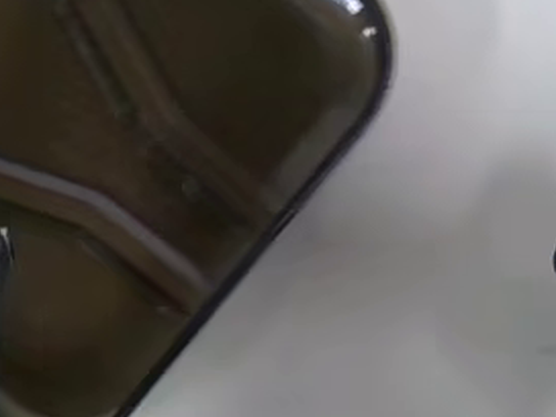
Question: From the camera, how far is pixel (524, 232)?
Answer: 11.5 cm.

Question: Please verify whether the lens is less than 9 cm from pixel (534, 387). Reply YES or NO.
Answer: NO.

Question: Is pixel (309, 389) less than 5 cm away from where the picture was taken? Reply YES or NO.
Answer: NO.

